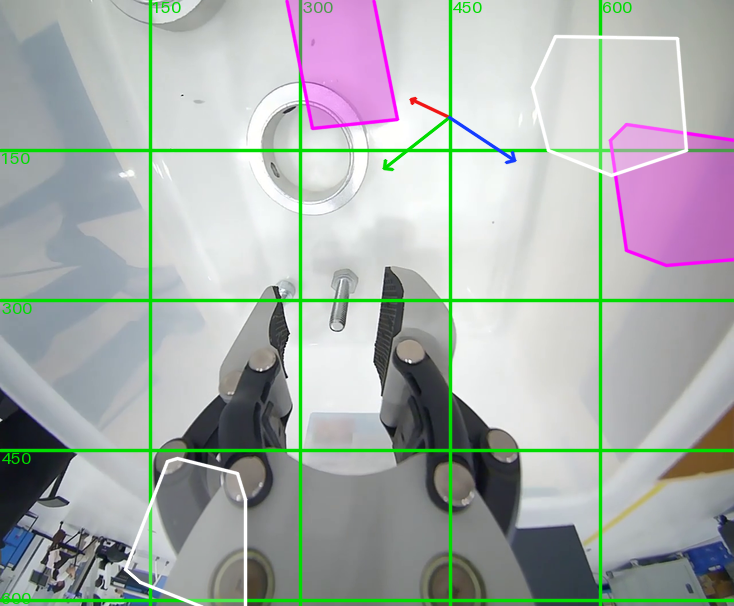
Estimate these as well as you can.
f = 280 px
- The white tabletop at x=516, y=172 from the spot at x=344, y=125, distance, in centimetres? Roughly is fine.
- 8 centimetres
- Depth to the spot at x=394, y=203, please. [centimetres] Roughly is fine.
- 13 centimetres
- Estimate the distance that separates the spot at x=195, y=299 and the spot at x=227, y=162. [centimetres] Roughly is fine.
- 9 centimetres
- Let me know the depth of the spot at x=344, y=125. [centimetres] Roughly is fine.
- 11 centimetres
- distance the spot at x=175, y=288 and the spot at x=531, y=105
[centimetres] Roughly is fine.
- 20 centimetres
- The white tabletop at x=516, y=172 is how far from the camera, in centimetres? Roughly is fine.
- 12 centimetres
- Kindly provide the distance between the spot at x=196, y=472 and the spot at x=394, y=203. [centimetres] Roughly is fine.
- 12 centimetres
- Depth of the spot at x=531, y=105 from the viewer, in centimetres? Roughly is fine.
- 10 centimetres
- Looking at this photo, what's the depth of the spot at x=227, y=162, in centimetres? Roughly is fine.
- 13 centimetres
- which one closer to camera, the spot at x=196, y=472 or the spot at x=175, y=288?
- The spot at x=196, y=472
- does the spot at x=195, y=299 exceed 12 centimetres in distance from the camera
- Yes
